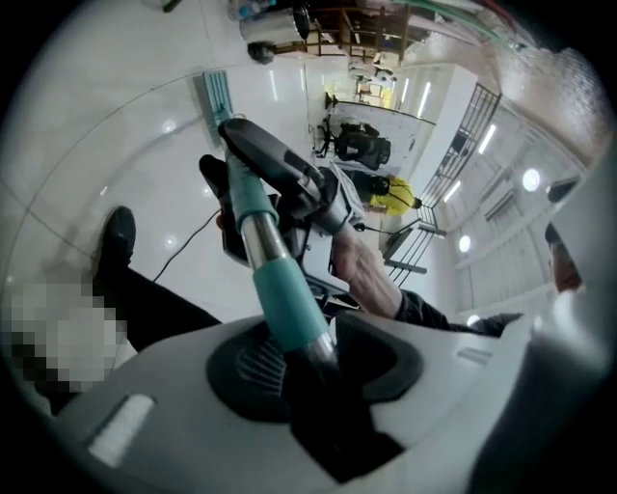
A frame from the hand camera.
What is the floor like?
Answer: Shiny, pale and tiled
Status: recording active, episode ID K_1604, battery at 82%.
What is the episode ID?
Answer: The episode ID is K_1604.
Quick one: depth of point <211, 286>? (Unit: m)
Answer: 0.68
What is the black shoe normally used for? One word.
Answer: Walking
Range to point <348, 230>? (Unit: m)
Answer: 0.19
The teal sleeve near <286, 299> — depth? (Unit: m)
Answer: 0.08
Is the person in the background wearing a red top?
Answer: No, it's yellow.
